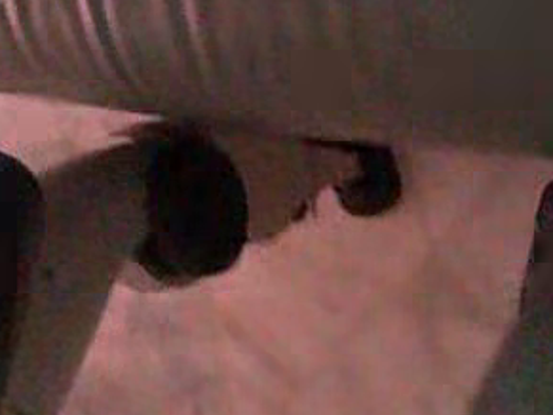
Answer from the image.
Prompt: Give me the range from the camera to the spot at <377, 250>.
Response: 83.2 cm.

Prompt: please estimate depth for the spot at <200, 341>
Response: 94.6 cm.

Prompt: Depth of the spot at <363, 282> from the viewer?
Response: 85.1 cm.

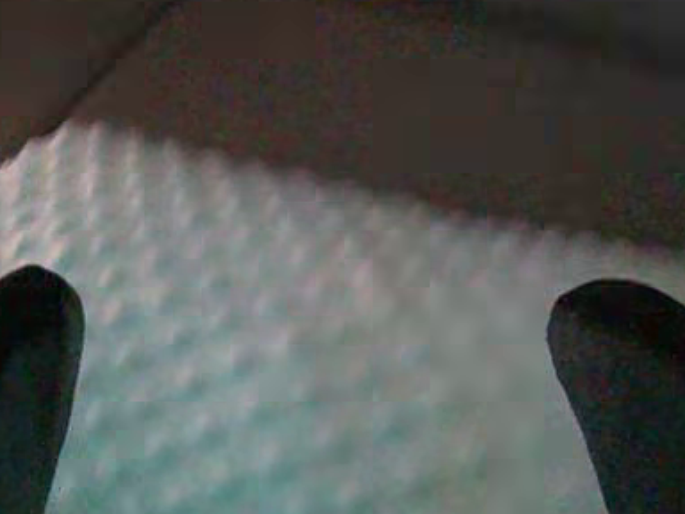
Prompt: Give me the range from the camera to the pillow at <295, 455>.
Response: 21.9 cm.

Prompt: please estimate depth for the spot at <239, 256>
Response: 27.1 cm.

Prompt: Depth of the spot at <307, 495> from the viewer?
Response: 21.4 cm.

